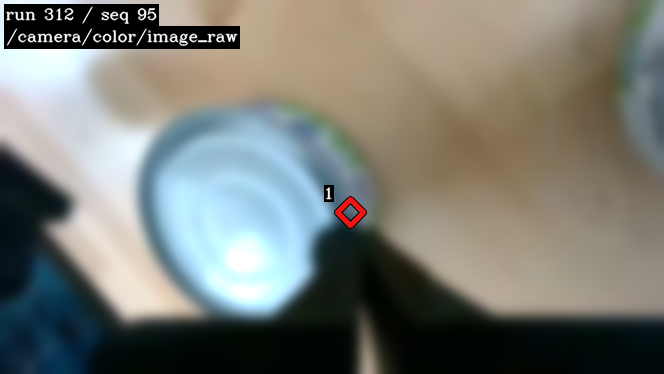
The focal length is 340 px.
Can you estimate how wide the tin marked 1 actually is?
8.2 cm

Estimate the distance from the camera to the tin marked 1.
9.9 cm

